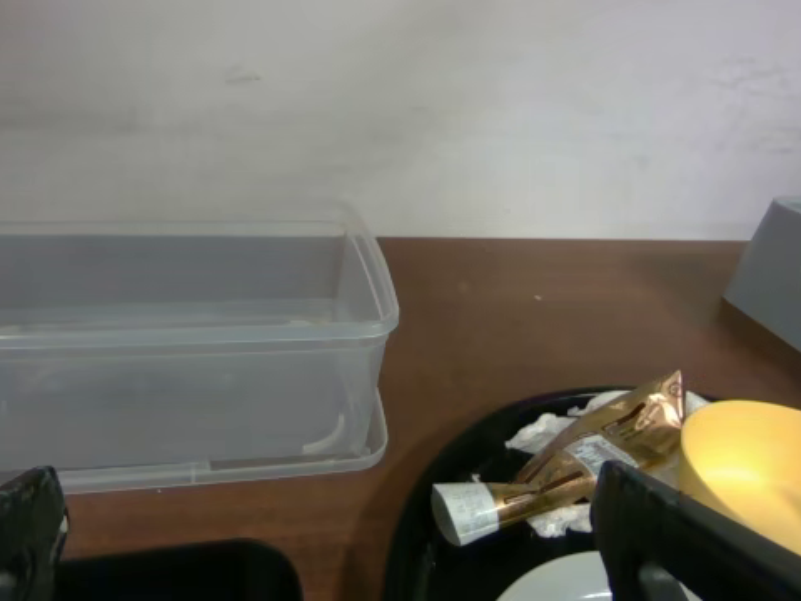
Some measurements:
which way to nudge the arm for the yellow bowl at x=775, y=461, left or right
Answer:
Right
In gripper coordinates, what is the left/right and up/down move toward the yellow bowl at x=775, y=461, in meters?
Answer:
0.259 metres to the right, 0.149 metres down
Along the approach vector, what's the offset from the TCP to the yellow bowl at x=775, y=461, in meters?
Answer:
About 0.170 metres
